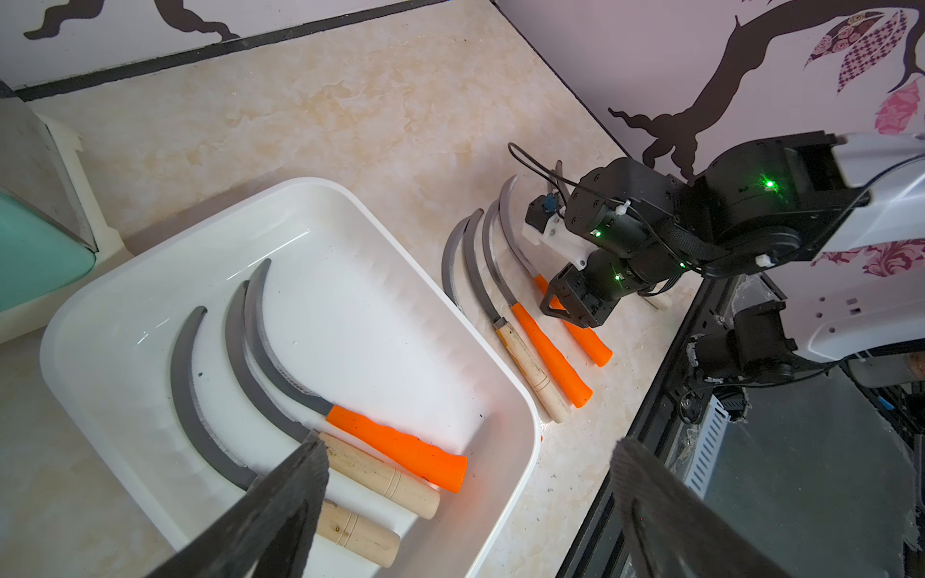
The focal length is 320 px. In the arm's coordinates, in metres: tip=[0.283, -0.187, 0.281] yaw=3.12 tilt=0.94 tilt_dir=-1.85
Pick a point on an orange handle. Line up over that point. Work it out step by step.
Orange handle: at (395, 444)
Spot straight below the gripper: (381, 442)
Gap right in the image ≈ 0.013 m
Gap up in the image ≈ -0.002 m
Image right, in the arm's axes = (cos(yaw), sin(yaw)) = (cos(3.12), sin(3.12)) = (-1.000, 0.022)
Image up, in the arm's axes = (-sin(yaw), cos(yaw)) = (-0.022, -1.000)
Move = gap right × image right + gap up × image up = 0.013 × (-1.000, 0.022) + (-0.002) × (-0.022, -1.000) = (-0.013, 0.002) m
Target = tip + move = (0.283, -0.187) + (-0.013, 0.002) = (0.270, -0.185) m
Distance to move = √((-0.013)² + 0.002²) = 0.013 m
Already lined up (within 0.02 m)? 0.013 < 0.02, so yes
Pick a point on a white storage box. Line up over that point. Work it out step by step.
White storage box: at (520, 415)
Spot straight below the gripper: (381, 442)
Gap right in the image ≈ 0.134 m
Gap up in the image ≈ 0.023 m
Image right, in the arm's axes = (cos(yaw), sin(yaw)) = (cos(3.12), sin(3.12)) = (-1.000, 0.022)
Image up, in the arm's axes = (-sin(yaw), cos(yaw)) = (-0.022, -1.000)
Move = gap right × image right + gap up × image up = 0.134 × (-1.000, 0.022) + 0.023 × (-0.022, -1.000) = (-0.135, -0.020) m
Target = tip + move = (0.283, -0.187) + (-0.135, -0.020) = (0.148, -0.207) m
Distance to move = √((-0.135)² + (-0.020)²) = 0.136 m
Already lined up (within 0.02 m)? 0.136 ≥ 0.02, so no
